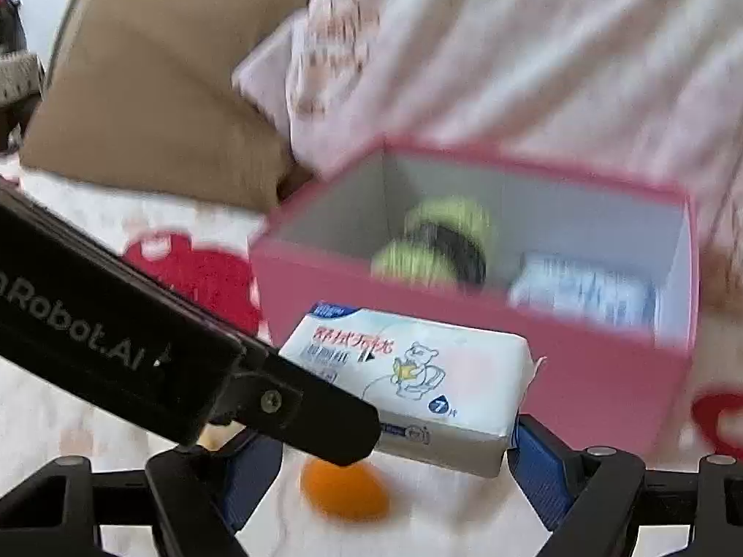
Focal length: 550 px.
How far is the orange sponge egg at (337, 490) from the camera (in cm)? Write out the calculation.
Physical size ≈ 5.2 cm
Edge pixels: (299, 488), (390, 495)
Size in the image = √((390 - 299)² + (495 - 488)²) = 91 px
Distance from the camera = focal length · physical size / size in the image = 550 · 5.2 / 91 = 31.4 cm
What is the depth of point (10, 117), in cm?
116.8
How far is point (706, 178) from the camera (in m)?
0.41
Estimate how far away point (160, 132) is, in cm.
62.1
